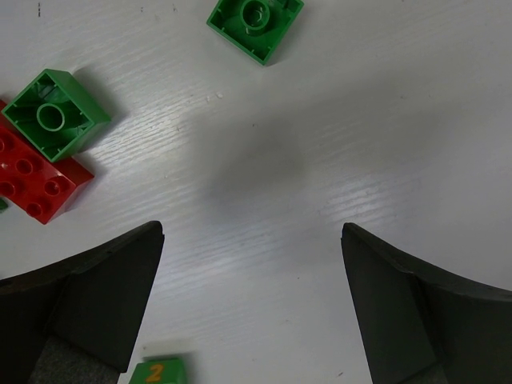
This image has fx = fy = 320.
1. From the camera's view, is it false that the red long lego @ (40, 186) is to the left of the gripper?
no
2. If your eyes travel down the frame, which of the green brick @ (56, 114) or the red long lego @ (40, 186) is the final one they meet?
the red long lego
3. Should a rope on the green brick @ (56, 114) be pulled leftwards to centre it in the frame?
no
